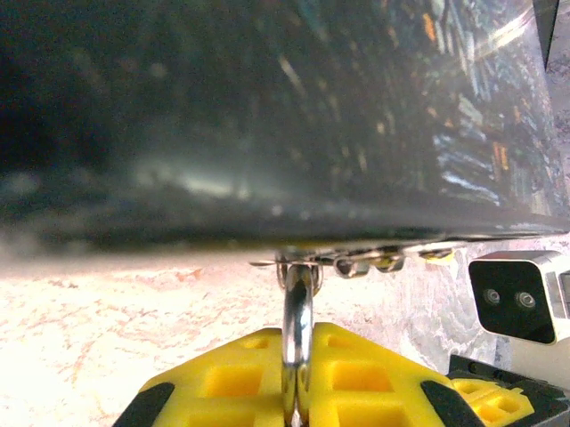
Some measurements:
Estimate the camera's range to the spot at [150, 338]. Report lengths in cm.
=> It's 13.9 centimetres away.
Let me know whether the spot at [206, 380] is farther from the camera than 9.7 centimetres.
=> No.
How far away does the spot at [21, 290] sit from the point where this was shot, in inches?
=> The camera is 4.2 inches from the spot at [21, 290].
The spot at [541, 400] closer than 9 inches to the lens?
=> Yes.
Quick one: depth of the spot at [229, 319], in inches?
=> Somewhere near 6.5 inches.
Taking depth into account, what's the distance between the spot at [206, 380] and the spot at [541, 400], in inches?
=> The distance is about 6.1 inches.
